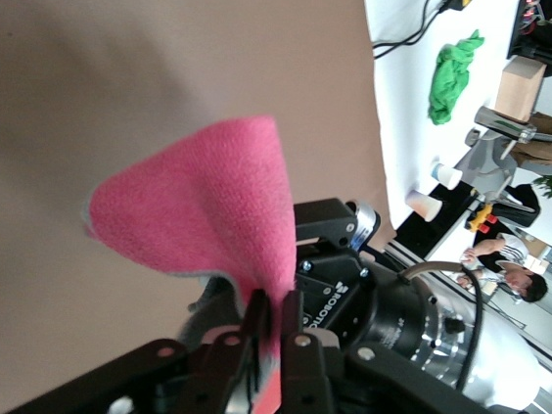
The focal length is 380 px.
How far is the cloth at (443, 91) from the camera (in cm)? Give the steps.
Real size ≈ 20.8 cm
Edge pixels: (433, 121), (464, 39)
Size in the image = √((464 − 433)² + (121 − 39)²) = 88 px
Depth = focal length × real size / size in the image = 380 × 20.8 / 88 = 89.8 cm
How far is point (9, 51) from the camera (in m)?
0.332
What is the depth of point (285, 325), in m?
0.132
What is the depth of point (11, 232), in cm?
40.6
